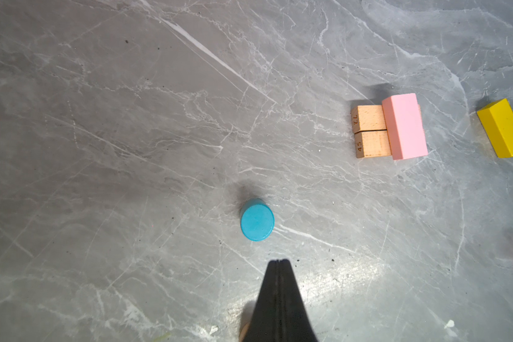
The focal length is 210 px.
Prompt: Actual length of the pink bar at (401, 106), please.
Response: close to 60 mm

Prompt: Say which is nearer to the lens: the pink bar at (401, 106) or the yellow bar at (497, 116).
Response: That's the pink bar.

